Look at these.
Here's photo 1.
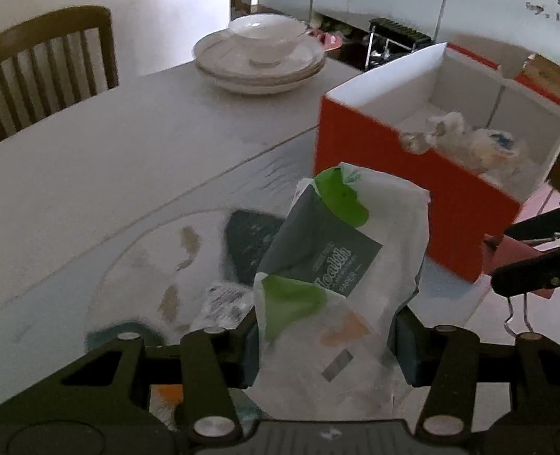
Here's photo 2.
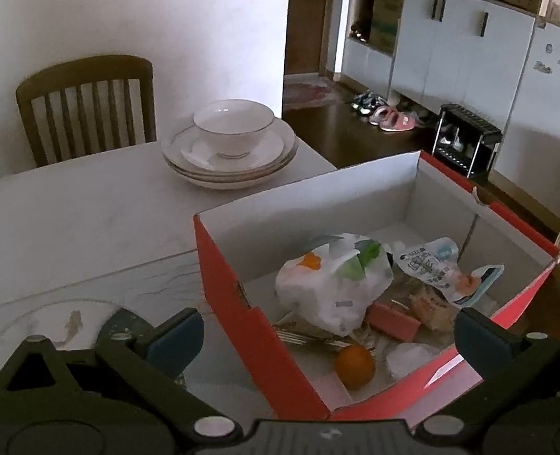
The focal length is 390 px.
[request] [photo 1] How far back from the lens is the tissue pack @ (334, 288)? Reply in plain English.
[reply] The tissue pack @ (334, 288) appears at a camera distance of 11.8 cm.
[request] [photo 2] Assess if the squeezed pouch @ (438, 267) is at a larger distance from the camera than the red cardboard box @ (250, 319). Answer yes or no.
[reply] yes
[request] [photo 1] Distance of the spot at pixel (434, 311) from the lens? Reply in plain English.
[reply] Along the camera's viewing axis, the spot at pixel (434, 311) is 29.2 cm out.
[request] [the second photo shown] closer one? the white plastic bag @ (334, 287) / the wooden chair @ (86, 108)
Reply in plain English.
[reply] The nearer to the camera, of the white plastic bag @ (334, 287) and the wooden chair @ (86, 108), is the white plastic bag.
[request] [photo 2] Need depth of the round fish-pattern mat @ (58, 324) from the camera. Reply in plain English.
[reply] The camera's distance to the round fish-pattern mat @ (58, 324) comes out to 32.7 cm.
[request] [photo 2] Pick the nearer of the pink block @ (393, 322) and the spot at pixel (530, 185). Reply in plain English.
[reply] Between the pink block @ (393, 322) and the spot at pixel (530, 185), the one that comes first in depth is the pink block @ (393, 322).
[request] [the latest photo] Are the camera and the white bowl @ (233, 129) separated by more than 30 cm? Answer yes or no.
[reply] yes
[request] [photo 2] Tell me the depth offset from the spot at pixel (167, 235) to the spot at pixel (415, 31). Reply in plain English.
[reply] The depth of the spot at pixel (415, 31) minus the depth of the spot at pixel (167, 235) comes out to 158.3 cm.
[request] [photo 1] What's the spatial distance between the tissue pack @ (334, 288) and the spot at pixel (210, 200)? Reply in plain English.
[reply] A straight line from the tissue pack @ (334, 288) to the spot at pixel (210, 200) would be 27.1 cm long.
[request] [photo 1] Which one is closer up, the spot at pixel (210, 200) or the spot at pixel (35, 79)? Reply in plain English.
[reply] Comparing the spot at pixel (210, 200) and the spot at pixel (35, 79), the smaller distance from the camera belongs to the spot at pixel (210, 200).
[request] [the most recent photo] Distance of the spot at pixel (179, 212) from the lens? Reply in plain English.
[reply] The spot at pixel (179, 212) lies at roughly 46.9 cm from the camera.
